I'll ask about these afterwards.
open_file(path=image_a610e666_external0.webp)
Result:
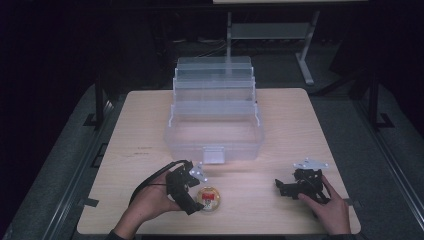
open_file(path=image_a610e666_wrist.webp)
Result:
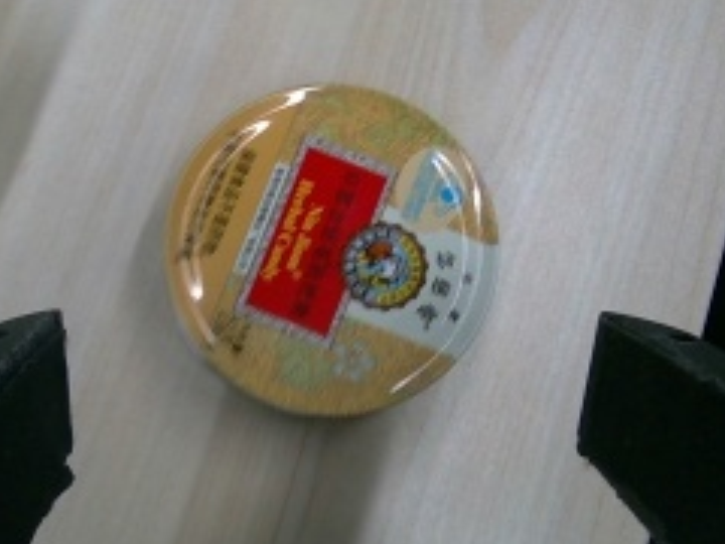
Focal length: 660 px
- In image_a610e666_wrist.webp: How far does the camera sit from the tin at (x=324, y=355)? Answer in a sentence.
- It's 5.3in away.
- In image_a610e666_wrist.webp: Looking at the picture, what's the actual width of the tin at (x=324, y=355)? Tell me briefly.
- Around 2.7in, I'd say.
